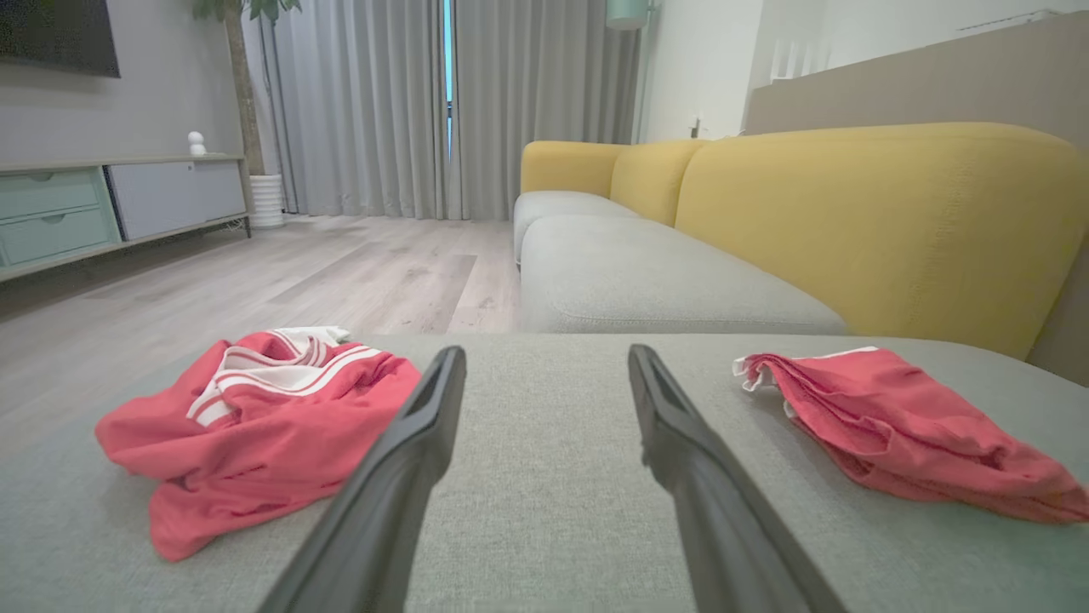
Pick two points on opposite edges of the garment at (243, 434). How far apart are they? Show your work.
Actual span ≈ 18.4 cm
Opposite edges: (159, 480), (393, 355)
Span in the image = sqrt((393 - 159)^2 + (480 - 355)^2) = 265 px
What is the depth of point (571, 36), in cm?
322.6
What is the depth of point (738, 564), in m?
0.061
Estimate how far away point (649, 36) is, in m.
3.020
